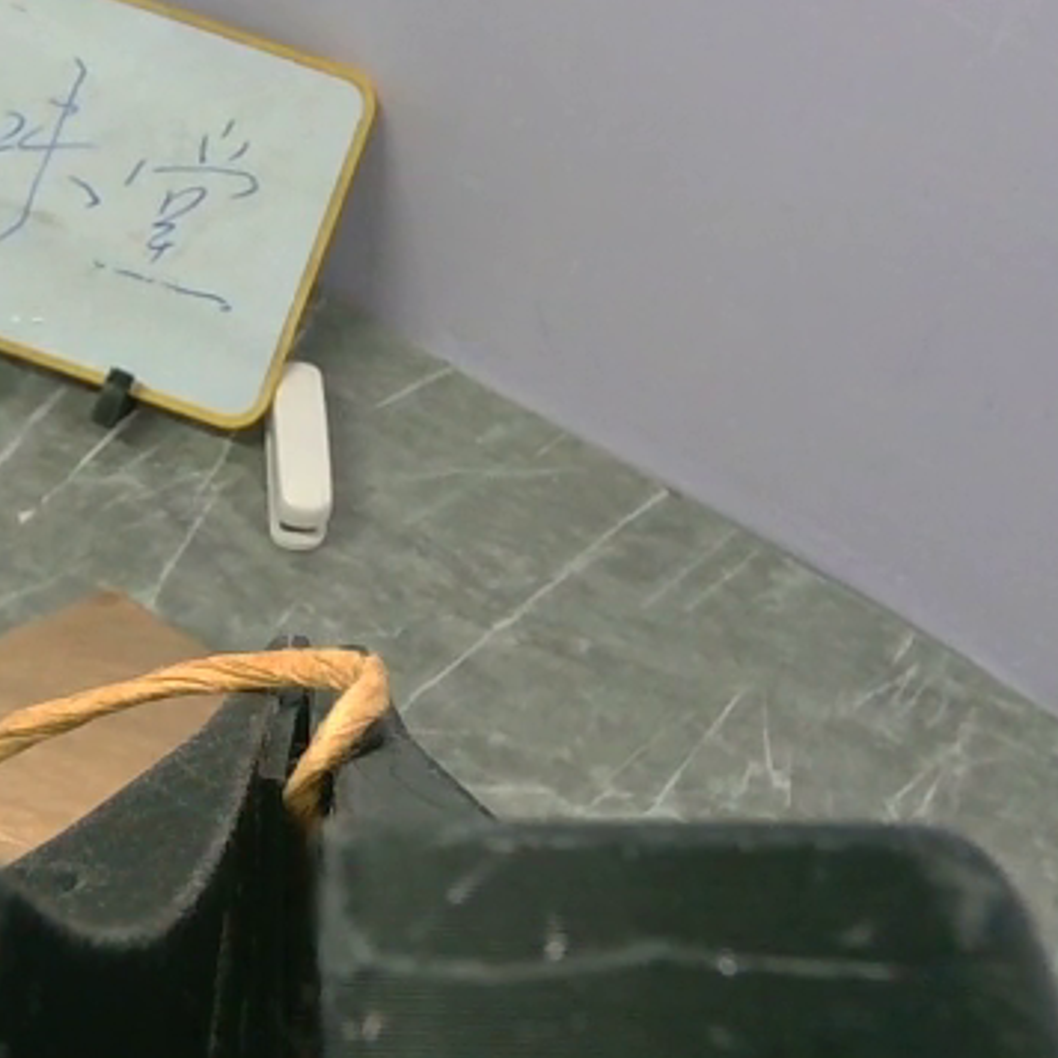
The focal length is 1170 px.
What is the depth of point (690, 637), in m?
0.636
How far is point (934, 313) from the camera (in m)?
0.557
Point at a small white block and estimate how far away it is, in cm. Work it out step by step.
Position in the image: (298, 414)
Edge pixels: (292, 363), (302, 547)
Apparent size = √((302 - 292)² + (547 - 363)²) = 184 px
True size ≈ 10.2 cm
Distance from the camera = focal length · true size / apparent size = 1170 · 10.2 / 184 = 64.9 cm
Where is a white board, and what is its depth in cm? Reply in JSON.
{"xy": [81, 176], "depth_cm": 63.3}
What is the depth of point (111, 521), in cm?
60.3
